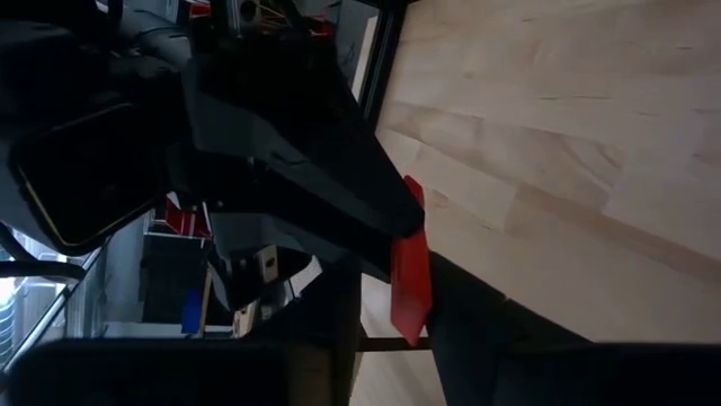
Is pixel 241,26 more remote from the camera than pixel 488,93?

no

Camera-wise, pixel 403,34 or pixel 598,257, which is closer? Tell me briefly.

Pixel 598,257, I think.

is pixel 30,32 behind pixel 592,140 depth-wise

no

